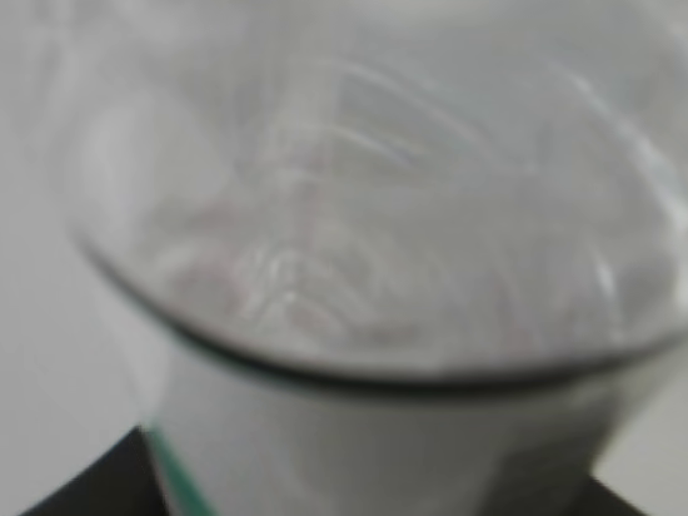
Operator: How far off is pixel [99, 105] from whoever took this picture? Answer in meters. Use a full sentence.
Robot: The distance between the lens and pixel [99, 105] is 0.276 meters.
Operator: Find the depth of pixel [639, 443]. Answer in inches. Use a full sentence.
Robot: The z-distance from the camera to pixel [639, 443] is 11.1 inches.
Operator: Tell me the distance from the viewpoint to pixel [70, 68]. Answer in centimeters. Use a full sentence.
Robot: From where the picture was taken, pixel [70, 68] is about 29.3 centimeters away.
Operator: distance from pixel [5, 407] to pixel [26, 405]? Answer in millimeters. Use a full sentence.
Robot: The vector from pixel [5, 407] to pixel [26, 405] has a length of 8 millimeters.
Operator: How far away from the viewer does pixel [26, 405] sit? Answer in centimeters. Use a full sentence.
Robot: Pixel [26, 405] has a depth from the camera of 27.8 centimeters.
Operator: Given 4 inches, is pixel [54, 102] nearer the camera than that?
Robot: nope
